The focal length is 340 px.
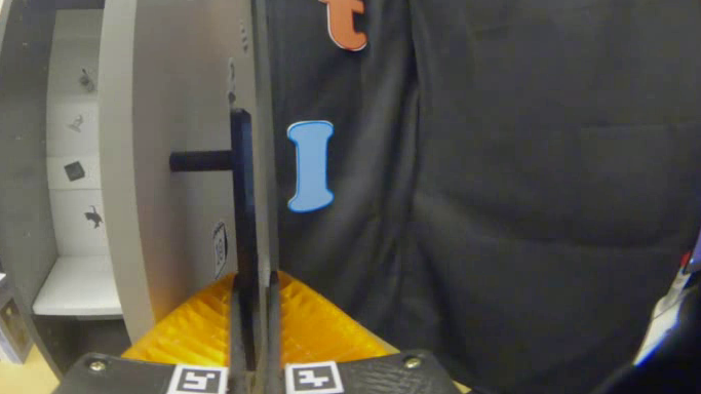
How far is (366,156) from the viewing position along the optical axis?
1222 millimetres

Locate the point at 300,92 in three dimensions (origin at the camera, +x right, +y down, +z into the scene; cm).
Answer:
(-15.4, -38.4, 102.8)

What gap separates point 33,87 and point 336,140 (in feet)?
3.085

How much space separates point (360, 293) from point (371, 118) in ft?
2.671

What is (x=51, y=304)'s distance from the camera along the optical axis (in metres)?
0.307

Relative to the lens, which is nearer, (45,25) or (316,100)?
(45,25)

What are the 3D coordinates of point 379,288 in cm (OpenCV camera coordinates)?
(14.2, 45.9, 142.8)

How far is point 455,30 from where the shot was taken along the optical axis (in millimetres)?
1064

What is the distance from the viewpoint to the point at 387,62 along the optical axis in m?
1.193

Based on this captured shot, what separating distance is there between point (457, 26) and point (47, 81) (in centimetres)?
127.8

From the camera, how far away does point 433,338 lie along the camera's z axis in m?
1.299

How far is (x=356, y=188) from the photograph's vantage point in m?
1.230

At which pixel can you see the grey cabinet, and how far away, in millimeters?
[10, 152], 276 millimeters

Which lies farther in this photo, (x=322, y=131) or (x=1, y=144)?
(x=322, y=131)

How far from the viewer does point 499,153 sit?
40.63 inches

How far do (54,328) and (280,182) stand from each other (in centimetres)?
81.4

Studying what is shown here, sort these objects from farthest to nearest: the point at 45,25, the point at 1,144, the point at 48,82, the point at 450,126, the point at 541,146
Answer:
the point at 450,126, the point at 541,146, the point at 48,82, the point at 45,25, the point at 1,144

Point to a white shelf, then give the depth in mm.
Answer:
(76, 287), 380 mm

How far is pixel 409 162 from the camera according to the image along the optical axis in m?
1.300

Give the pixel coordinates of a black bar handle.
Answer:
(241, 172)
